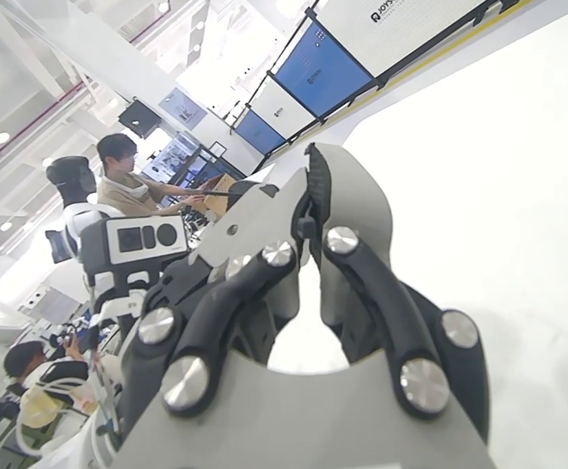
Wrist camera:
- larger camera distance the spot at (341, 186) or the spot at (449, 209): The spot at (449, 209).
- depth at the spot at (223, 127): 4743 millimetres.
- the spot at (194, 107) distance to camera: 4567 millimetres.
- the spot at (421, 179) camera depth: 377 millimetres.
